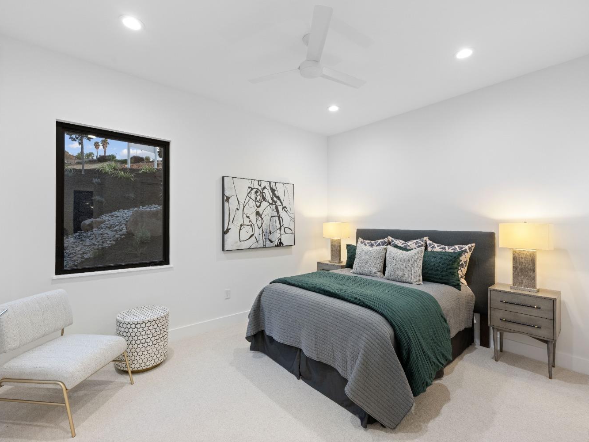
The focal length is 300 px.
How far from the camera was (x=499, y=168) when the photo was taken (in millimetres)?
3129

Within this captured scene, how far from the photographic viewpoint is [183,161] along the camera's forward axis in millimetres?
3341

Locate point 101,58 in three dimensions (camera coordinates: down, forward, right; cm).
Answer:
(-147, 267, -174)

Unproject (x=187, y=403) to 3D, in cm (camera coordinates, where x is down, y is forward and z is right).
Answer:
(134, 217, -78)

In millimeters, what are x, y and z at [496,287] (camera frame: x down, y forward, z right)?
(639, 2868, 1956)

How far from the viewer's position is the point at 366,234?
4.27 metres

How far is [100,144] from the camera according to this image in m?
2.88

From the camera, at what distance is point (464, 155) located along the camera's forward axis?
3.40 m

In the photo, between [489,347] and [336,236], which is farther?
[336,236]

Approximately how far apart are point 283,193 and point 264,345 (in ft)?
6.94

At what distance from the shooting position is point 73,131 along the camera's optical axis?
2.73 metres

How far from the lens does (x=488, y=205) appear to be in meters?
3.21

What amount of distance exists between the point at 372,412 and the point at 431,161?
2928mm

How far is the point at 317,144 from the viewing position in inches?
191

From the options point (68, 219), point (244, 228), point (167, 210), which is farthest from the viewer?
point (244, 228)

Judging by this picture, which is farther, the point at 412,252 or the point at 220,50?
the point at 412,252

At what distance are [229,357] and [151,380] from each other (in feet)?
2.26

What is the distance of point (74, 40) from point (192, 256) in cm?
222

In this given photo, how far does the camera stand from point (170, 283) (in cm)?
324

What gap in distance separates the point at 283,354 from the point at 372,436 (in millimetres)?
1050

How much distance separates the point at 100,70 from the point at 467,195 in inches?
158

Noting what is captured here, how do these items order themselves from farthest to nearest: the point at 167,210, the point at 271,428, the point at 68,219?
the point at 167,210 → the point at 68,219 → the point at 271,428

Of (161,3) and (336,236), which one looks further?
(336,236)
